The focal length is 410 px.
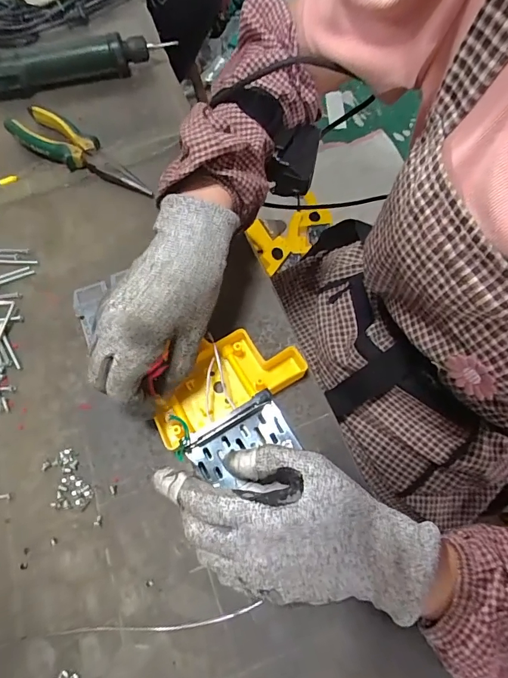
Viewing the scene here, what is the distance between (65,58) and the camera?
0.50 m

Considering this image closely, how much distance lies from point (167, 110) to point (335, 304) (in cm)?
31.7

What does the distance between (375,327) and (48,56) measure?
1.649ft

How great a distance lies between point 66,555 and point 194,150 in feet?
1.00

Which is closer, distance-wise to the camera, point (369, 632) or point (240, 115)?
point (369, 632)

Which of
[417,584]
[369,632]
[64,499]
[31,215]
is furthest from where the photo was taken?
[31,215]

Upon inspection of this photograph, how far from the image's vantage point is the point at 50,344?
376 mm

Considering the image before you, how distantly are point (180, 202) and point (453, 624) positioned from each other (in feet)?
1.06

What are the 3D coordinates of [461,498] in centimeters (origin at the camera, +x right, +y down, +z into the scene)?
(25.8, 19.8, 51.4)

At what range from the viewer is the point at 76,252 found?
1.350ft

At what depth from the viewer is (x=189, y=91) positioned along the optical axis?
1505 millimetres

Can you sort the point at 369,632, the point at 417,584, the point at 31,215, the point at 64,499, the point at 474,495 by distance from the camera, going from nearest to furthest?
the point at 417,584 < the point at 369,632 < the point at 64,499 < the point at 31,215 < the point at 474,495

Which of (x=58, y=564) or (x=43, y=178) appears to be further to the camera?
(x=43, y=178)

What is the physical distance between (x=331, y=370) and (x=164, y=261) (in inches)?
11.13

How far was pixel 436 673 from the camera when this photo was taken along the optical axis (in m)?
0.26

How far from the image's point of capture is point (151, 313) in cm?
26.9

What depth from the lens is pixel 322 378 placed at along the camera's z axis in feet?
1.75

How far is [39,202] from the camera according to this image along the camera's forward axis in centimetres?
43.9

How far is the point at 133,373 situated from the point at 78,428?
11.2cm

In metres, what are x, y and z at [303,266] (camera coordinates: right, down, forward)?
(0.073, -0.107, 0.610)

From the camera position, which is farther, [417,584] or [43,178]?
[43,178]

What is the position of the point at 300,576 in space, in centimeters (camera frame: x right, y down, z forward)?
(2.7, 13.9, 24.2)

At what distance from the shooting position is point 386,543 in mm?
251
